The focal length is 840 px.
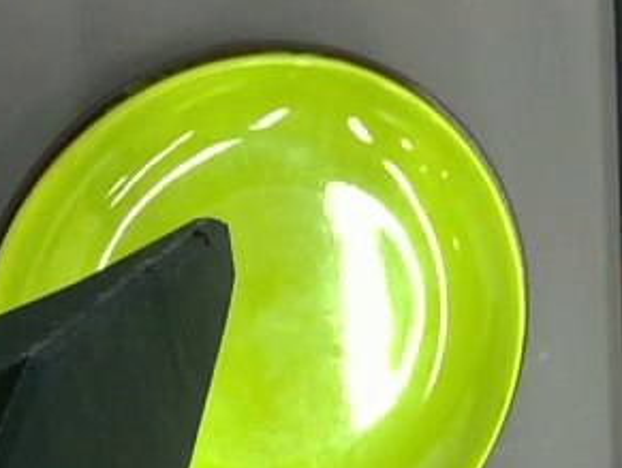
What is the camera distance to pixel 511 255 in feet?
0.843

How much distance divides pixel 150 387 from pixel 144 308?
0.012 m

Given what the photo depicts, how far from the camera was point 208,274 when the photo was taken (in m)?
0.144

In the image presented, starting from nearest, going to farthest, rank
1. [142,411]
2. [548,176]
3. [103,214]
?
1. [142,411]
2. [103,214]
3. [548,176]

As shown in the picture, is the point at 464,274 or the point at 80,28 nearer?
the point at 80,28

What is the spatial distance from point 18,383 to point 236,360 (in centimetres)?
15.9

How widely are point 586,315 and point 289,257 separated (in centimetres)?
12.1

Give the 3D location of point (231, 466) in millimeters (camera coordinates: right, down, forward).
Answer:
(-21, 64, 248)

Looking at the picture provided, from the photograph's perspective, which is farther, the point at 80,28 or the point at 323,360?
the point at 323,360

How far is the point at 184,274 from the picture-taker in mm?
134

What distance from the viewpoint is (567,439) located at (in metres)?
0.303

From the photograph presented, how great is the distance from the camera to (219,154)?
23.8cm

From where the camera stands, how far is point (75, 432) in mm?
102

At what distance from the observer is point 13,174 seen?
23.1 centimetres

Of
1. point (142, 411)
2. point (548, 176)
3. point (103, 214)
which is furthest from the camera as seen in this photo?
point (548, 176)

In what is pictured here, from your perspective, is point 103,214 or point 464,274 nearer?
point 103,214

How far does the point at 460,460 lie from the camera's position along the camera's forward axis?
260 mm

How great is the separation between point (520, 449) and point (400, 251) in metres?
0.090

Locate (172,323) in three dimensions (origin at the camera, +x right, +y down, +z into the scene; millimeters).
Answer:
(-20, 13, 130)

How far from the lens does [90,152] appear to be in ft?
0.697

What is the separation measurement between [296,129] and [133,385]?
13.6 centimetres

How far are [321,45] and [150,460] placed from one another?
0.530 feet

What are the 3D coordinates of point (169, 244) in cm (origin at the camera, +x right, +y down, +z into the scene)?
(-2.1, 0.1, 13.5)
